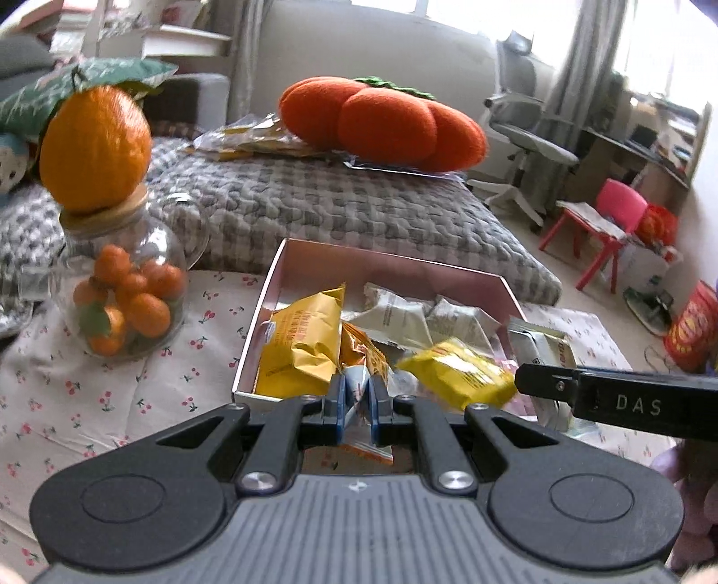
estimated depth of the orange pumpkin pillow located at <382, 124>: 40.0 cm
depth order the pink open box located at <391, 263> vs the point at <448, 402> - farther: the pink open box located at <391, 263>
depth margin the grey quilted cushion located at <337, 202> over the point at <166, 228>: 11.5 cm
distance from the pink open box located at <391, 263> to the point at <111, 116>: 29.7 cm
the point at <454, 35> depth from viewpoint: 150.7 cm
more distant of the point at <453, 425> / the point at <435, 340>: the point at <435, 340>
the point at <111, 116> distance to camera: 15.3 cm
